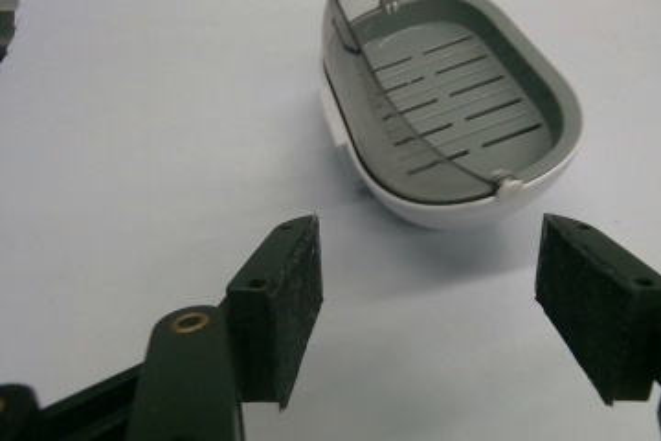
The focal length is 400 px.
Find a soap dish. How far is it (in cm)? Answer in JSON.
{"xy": [454, 111], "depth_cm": 17.0}
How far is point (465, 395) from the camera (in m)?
0.13
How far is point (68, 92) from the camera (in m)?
0.20
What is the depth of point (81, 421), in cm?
5.7
